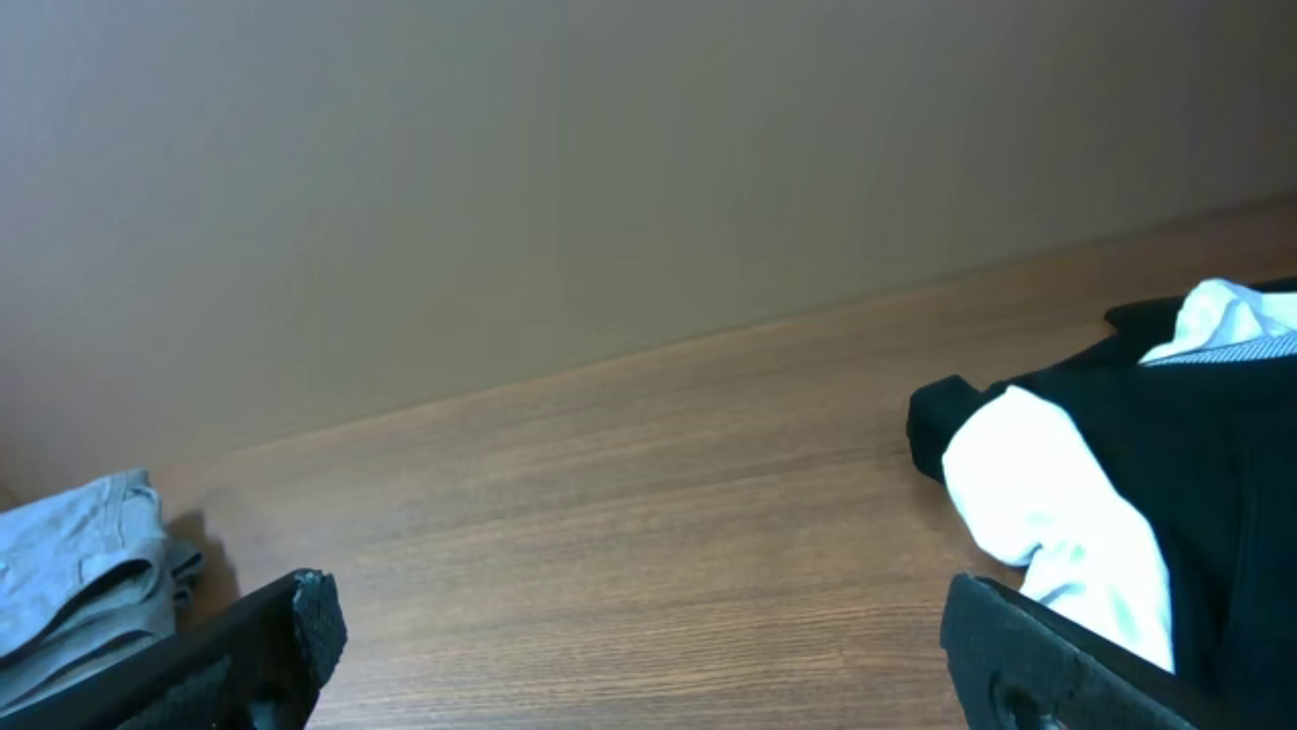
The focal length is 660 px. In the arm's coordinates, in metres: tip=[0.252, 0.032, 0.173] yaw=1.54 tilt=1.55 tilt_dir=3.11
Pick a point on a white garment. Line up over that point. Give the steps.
White garment: pixel (1064, 505)
Where the gripper would land: below the image
Offset right in the image ≈ 0.142 m
Offset up in the image ≈ 0.159 m
Image right, in the arm's axes = (cos(yaw), sin(yaw)) = (cos(1.54), sin(1.54)) = (0.031, 1.000)
Image up, in the arm's axes = (-sin(yaw), cos(yaw)) = (-1.000, 0.031)
Move = offset right × image right + offset up × image up = 0.142 × (0.031, 1.000) + 0.159 × (-1.000, 0.031) = (-0.155, 0.147) m
New position = tip + move = (0.252, 0.032) + (-0.155, 0.147) = (0.097, 0.179) m
Distance to move = √((-0.155)² + 0.147²) = 0.214 m
Lined up already (within 0.02 m)? 0.214 ≥ 0.02, so no
